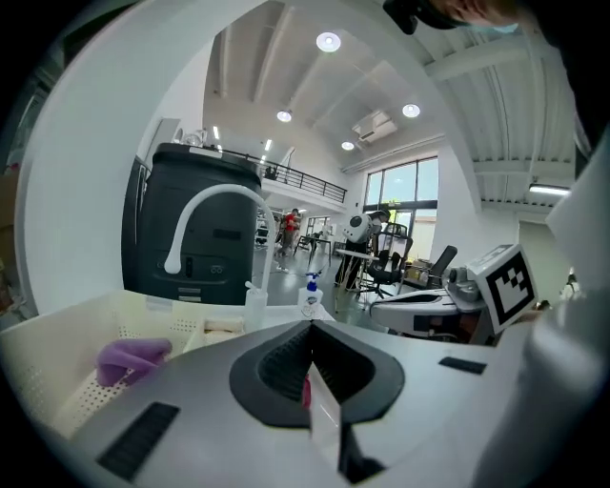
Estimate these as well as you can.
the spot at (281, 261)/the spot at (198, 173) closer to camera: spot at (198, 173)
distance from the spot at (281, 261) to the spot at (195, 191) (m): 3.1
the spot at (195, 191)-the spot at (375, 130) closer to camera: spot at (195, 191)
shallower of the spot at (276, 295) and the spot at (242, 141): spot at (276, 295)
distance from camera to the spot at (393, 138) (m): 4.0
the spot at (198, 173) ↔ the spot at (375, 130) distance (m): 5.4
